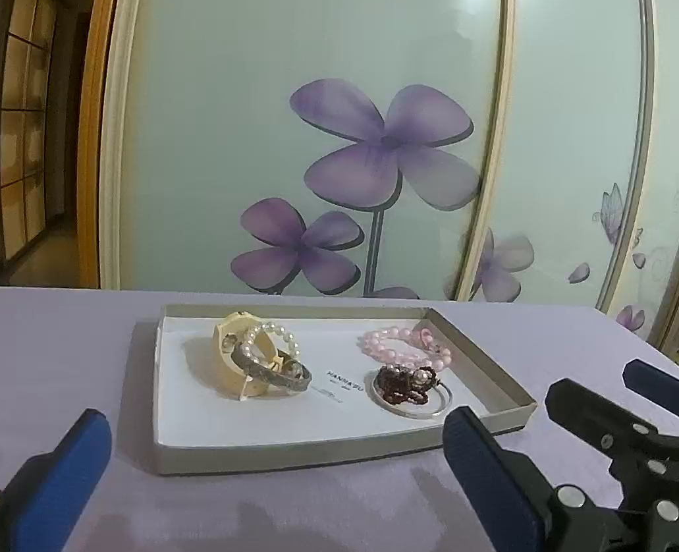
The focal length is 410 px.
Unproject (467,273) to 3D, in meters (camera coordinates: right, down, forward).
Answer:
(0.326, -0.009, 0.988)

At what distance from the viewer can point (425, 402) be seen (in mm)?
326

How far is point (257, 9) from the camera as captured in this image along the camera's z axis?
626mm

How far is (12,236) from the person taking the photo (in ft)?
6.847

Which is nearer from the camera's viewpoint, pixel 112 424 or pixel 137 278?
pixel 112 424

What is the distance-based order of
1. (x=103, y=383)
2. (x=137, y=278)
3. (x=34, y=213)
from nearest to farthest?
(x=103, y=383), (x=137, y=278), (x=34, y=213)

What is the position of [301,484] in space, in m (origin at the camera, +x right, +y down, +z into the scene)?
(-0.020, 0.126, 0.222)

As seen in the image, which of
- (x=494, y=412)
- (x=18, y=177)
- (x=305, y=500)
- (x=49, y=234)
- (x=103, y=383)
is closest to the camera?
(x=305, y=500)

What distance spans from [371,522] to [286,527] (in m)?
0.050

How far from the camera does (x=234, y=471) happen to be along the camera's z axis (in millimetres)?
215

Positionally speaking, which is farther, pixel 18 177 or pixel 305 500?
pixel 18 177

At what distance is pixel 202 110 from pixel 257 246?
0.953ft

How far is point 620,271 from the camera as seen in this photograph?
128.6 cm

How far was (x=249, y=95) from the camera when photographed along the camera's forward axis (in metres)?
0.687

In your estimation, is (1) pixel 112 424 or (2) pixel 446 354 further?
(2) pixel 446 354

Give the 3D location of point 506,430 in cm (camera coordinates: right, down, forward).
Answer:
(14.4, 12.5, 30.2)

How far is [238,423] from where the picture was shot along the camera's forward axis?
0.856 ft

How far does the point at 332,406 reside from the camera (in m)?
0.302

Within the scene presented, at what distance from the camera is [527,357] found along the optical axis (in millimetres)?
453

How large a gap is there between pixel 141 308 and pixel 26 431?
0.681 feet

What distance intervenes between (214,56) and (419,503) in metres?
0.736

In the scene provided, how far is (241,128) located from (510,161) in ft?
2.203

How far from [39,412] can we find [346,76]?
748mm
